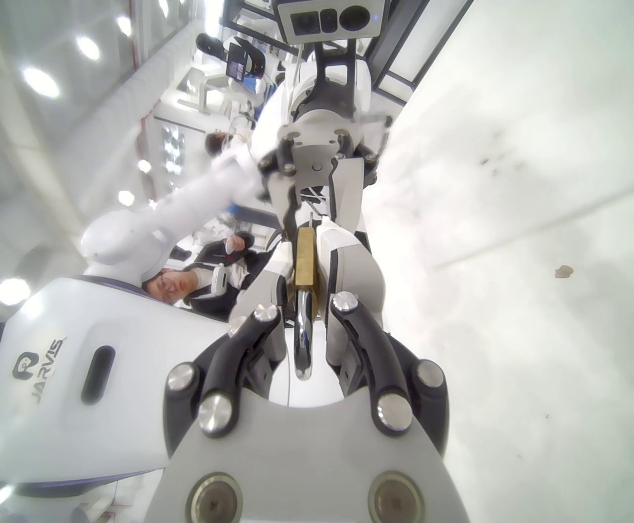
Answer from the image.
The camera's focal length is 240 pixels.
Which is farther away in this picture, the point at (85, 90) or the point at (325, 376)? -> The more distant is the point at (85, 90).
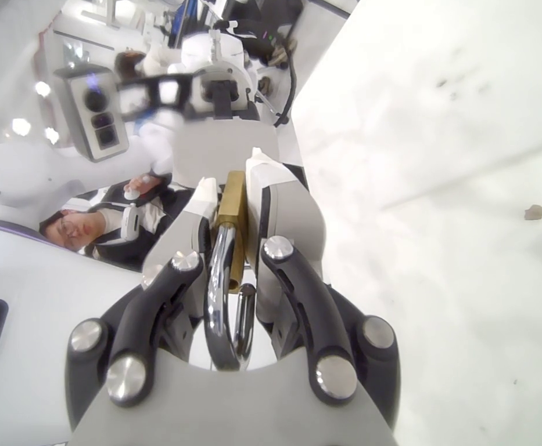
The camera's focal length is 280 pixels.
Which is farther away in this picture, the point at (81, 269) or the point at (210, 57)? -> The more distant is the point at (81, 269).
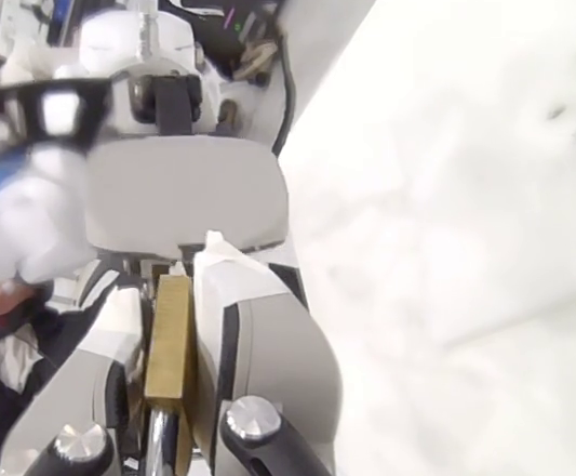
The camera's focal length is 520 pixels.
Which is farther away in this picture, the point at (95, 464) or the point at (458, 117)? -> The more distant is the point at (458, 117).
